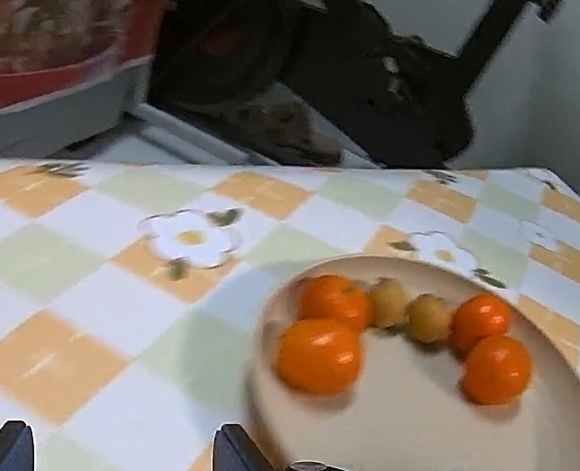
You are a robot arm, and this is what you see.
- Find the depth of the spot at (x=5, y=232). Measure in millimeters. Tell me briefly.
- Estimated at 358 millimetres.
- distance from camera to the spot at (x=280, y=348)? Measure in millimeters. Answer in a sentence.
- It's about 311 millimetres away.
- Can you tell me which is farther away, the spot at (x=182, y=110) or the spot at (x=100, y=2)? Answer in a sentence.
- The spot at (x=182, y=110) is more distant.
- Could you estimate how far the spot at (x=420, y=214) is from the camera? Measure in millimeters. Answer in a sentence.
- The camera is 505 millimetres from the spot at (x=420, y=214).
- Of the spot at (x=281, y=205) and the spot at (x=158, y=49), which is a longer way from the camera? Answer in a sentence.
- That would be the spot at (x=158, y=49).
